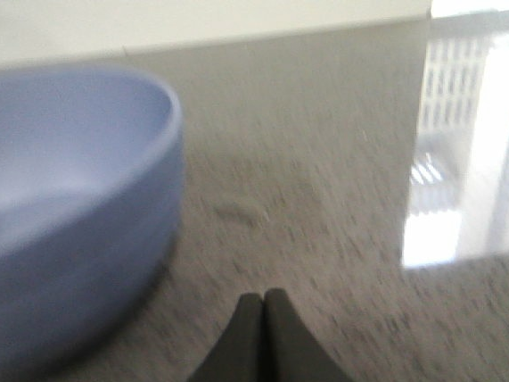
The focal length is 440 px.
Aiming the tool tip at the light blue ribbed bowl at column 80, row 143 without moving forward requires 9.3 centimeters to the left and 2.2 centimeters up.
Along the tool axis, the light blue ribbed bowl at column 80, row 143 sits beyond the tool tip by 12.4 centimeters.
